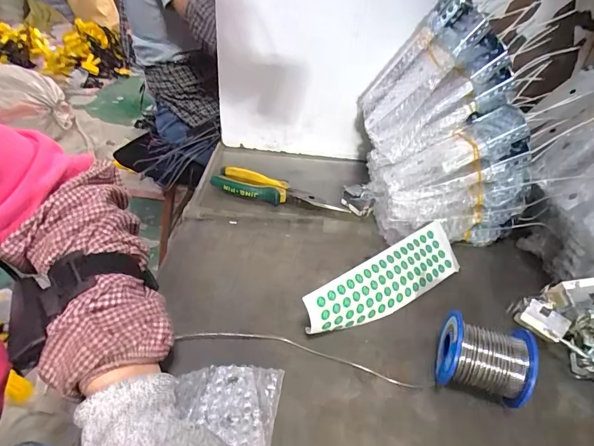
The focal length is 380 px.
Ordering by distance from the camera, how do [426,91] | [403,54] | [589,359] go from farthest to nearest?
[403,54] > [426,91] > [589,359]

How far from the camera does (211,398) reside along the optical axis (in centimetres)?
29.2

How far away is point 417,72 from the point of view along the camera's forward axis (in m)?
0.477

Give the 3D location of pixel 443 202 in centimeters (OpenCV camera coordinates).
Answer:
(17.5, -2.4, 45.1)

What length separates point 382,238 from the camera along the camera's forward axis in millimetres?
489

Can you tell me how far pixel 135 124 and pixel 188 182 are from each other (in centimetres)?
155.1

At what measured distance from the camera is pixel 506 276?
460 mm

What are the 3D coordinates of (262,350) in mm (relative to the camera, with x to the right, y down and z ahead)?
(-31, 117, 348)

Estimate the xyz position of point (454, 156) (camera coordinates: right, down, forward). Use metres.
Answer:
(0.180, -0.076, 0.434)

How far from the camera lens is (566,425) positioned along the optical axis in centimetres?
31.8

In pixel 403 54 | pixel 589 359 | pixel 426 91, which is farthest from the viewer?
pixel 403 54

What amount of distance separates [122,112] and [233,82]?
2.235m

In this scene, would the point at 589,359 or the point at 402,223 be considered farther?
the point at 402,223

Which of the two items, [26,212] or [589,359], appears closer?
[26,212]

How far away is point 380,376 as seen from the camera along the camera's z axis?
0.335 m

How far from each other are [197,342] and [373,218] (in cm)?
28.8

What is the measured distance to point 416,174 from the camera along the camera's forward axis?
1.445ft

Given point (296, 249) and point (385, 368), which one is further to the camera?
point (296, 249)

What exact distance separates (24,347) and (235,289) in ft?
0.600

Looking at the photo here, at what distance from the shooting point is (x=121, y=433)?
0.225m

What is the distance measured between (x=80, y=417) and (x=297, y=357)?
6.83 inches

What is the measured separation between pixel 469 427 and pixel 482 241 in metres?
0.244

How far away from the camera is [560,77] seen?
1.743 ft
